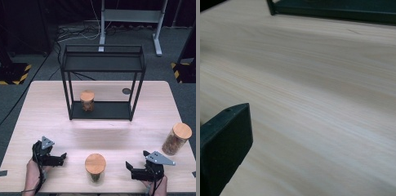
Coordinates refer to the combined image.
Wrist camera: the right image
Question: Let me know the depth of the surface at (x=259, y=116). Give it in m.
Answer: 0.180m.

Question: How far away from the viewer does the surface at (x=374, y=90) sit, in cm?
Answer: 16.6cm.

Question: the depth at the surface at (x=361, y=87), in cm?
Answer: 17.2cm.

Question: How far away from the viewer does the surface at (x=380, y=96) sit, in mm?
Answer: 159mm.

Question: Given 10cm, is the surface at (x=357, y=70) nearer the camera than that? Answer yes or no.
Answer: No.

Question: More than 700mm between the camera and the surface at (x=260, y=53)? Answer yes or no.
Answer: No.

